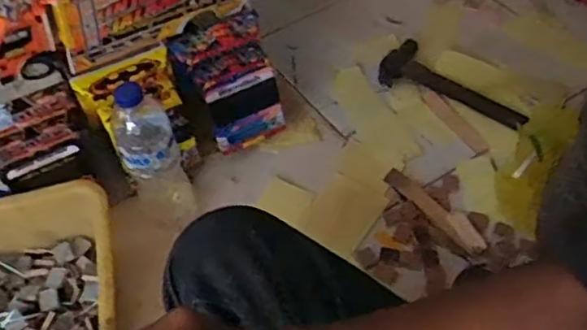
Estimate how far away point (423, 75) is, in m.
0.935
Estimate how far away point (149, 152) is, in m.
0.717
